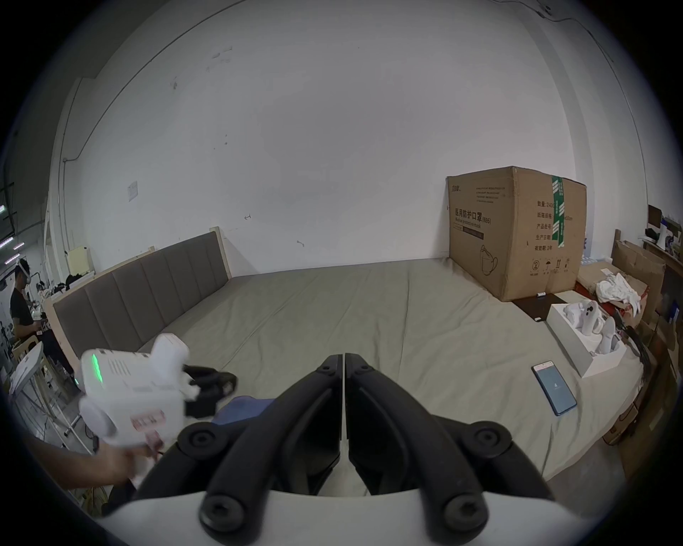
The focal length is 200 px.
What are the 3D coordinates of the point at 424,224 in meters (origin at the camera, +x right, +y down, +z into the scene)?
(0.499, -0.294, 1.117)

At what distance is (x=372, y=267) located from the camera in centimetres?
112.7

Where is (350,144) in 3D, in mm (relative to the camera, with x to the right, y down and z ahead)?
(55, -728, 988)

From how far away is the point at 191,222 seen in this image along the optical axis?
4.049 ft

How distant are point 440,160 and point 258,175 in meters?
1.103

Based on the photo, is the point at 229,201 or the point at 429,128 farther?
the point at 229,201

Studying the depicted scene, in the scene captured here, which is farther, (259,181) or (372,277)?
(259,181)

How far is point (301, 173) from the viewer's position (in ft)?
3.522

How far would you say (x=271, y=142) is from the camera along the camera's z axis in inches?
39.77

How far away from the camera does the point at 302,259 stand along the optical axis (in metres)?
1.264

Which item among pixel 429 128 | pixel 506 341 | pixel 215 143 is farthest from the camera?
pixel 215 143

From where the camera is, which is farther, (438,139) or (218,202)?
(218,202)

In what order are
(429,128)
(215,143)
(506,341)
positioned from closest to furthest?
(506,341)
(429,128)
(215,143)

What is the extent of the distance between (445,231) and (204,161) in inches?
66.38

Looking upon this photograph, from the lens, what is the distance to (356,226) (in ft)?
3.809

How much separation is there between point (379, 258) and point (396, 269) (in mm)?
189

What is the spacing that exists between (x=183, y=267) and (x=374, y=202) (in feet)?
3.729

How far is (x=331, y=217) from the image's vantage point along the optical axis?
115.3 centimetres

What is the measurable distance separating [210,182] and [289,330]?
119.7cm

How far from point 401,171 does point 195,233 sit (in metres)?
1.498

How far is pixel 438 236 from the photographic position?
44.64 inches

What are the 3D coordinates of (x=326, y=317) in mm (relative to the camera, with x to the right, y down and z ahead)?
(-52, 155, 700)

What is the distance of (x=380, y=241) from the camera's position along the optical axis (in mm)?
1180
